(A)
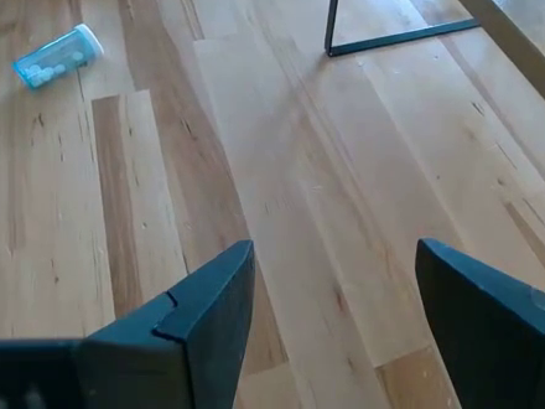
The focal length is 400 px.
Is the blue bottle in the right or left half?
left
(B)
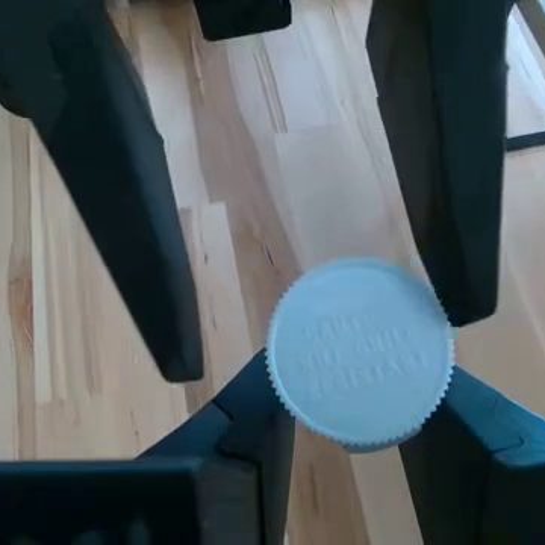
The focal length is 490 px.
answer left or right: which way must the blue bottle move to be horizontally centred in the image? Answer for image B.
left
